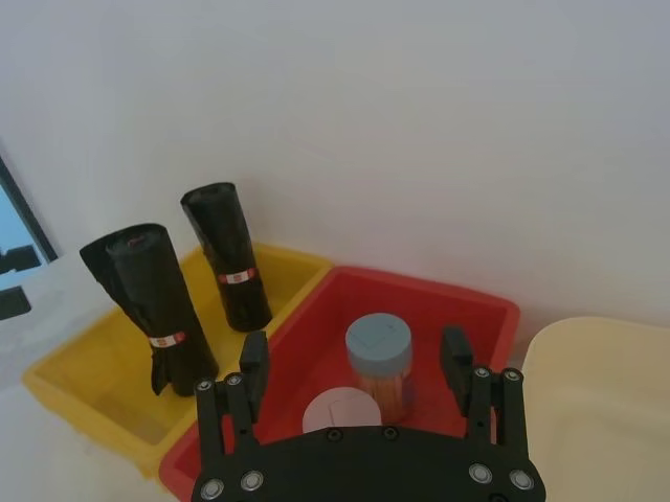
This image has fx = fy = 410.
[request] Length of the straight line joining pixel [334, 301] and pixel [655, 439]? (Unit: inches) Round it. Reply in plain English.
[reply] Close to 11 inches.
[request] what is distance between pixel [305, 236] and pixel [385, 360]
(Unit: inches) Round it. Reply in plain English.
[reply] My estimate is 7 inches.
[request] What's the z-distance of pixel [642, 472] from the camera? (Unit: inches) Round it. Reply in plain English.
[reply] About 11 inches from the camera.
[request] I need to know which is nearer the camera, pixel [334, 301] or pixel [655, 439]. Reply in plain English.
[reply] Pixel [655, 439] is the nearer one.
